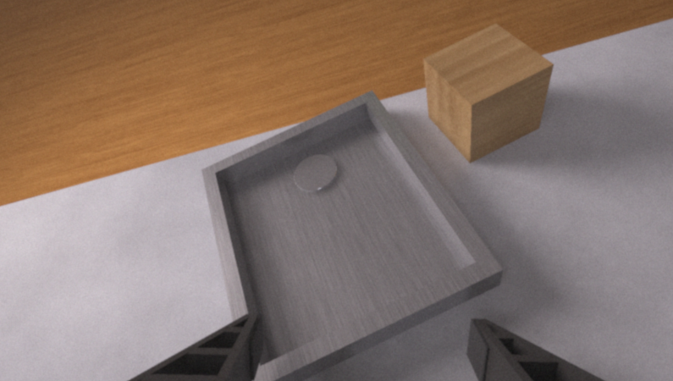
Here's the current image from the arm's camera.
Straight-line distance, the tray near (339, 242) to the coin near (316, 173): 1.7 inches.
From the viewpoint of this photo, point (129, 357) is 7.2 inches away.
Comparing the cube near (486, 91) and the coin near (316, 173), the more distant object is the coin.
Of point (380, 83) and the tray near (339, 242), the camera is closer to the tray near (339, 242).
